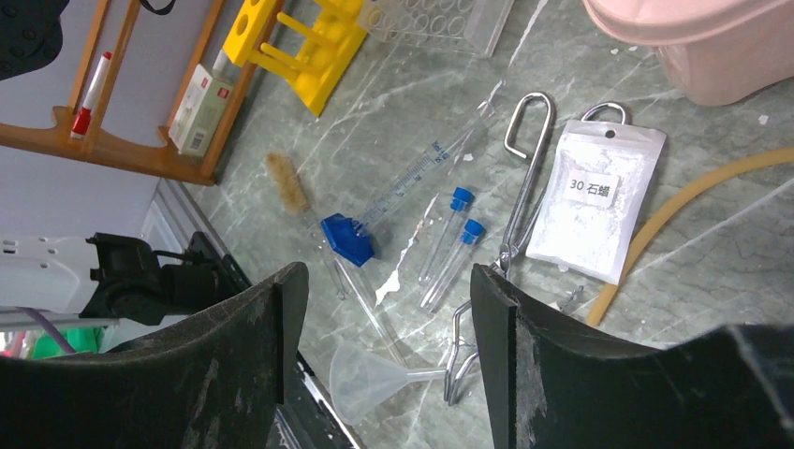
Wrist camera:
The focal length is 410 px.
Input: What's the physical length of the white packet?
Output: Around 9.5 centimeters
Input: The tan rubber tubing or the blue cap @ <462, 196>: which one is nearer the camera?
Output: The tan rubber tubing
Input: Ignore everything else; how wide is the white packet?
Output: Around 5.6 centimeters
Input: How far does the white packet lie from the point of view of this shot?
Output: Around 25.0 centimeters
